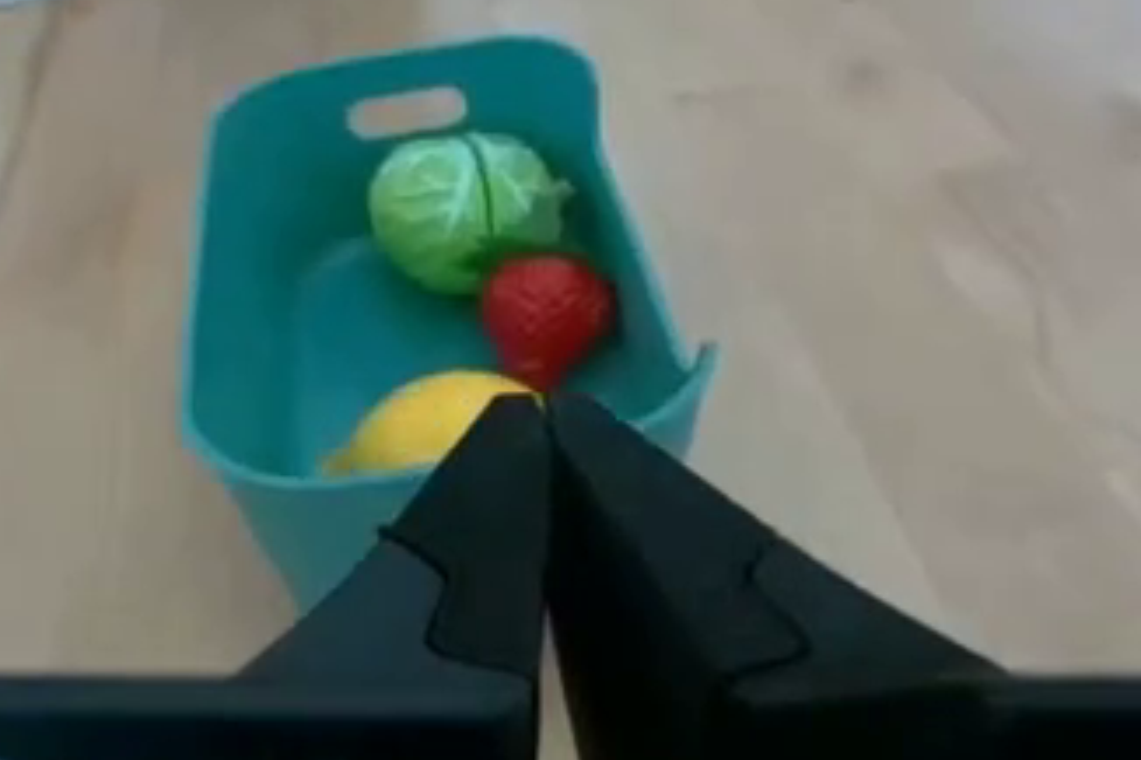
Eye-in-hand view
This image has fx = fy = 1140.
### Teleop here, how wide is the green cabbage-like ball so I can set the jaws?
2.0 inches

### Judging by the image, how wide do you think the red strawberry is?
1.2 inches

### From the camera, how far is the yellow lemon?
9.0 inches

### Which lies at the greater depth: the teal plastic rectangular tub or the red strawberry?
the teal plastic rectangular tub

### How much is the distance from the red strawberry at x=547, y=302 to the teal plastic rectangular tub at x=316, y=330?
2.9 inches

